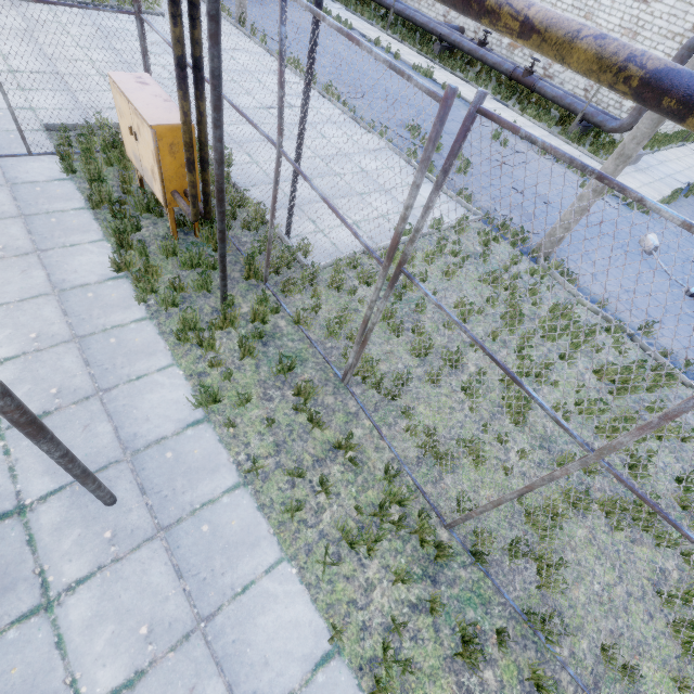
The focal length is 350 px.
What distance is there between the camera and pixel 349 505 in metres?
4.46

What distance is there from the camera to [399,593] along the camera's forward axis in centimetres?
401

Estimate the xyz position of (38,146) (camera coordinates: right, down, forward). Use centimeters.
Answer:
(-619, -401, 696)

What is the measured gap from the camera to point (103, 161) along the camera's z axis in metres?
7.32

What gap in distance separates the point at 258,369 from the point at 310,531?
2.40 m

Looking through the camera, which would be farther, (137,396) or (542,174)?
(542,174)

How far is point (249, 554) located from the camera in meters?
3.88

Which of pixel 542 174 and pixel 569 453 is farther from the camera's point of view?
pixel 542 174

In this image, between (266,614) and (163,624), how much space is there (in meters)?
0.98

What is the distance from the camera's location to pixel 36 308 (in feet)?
16.5

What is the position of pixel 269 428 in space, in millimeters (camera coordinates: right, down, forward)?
(-1074, 1135, 4809)

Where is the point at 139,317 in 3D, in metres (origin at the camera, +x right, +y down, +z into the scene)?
(-3.21, -0.46, 5.37)

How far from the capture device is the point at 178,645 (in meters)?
3.31

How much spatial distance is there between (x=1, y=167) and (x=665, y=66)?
9.69m

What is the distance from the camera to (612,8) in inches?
758

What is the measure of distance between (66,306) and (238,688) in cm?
530

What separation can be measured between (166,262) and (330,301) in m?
2.99

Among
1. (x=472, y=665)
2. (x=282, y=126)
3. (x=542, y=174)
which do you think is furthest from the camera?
(x=542, y=174)

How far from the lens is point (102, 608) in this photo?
3.33 meters

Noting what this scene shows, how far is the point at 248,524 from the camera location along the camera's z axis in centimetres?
406

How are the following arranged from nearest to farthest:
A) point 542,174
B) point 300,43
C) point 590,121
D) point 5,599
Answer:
point 5,599, point 542,174, point 300,43, point 590,121

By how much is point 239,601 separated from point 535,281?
9.04 metres
